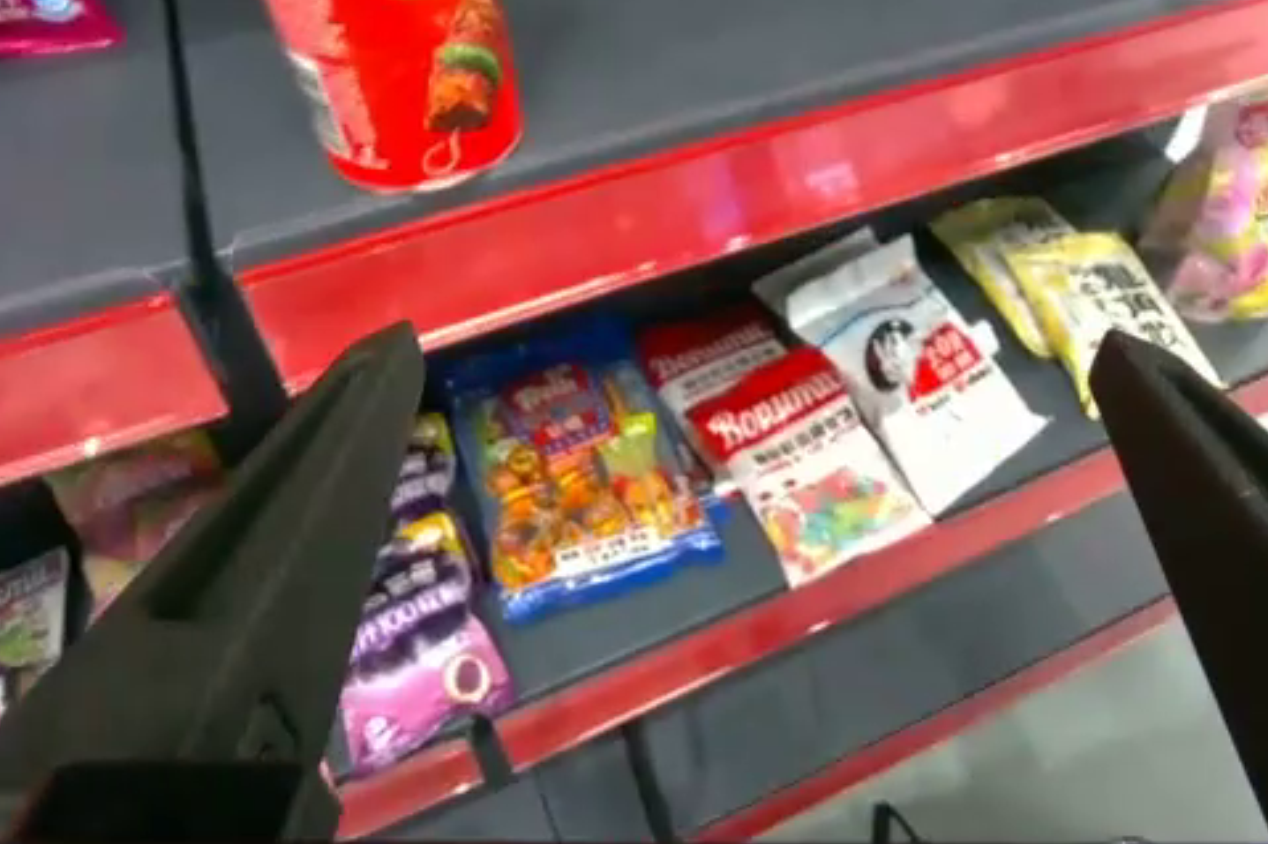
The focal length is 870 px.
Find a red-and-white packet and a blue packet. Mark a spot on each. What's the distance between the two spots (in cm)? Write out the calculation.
Red-and-white packet: pixel (814, 472), depth ≈ 65.9 cm
Blue packet: pixel (596, 504), depth ≈ 63.5 cm
Offset across the image ≈ 16.4 cm
Depth offset = 65.9 − 63.5 = 2.4 cm
Total distance = √(offset across the image² + depth offset²) = √(16.4² + 2.4²) = 16.6 cm
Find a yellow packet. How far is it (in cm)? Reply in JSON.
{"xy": [1089, 289], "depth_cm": 79.6}
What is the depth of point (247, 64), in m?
0.320
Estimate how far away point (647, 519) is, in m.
0.629
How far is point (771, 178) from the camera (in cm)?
29.9
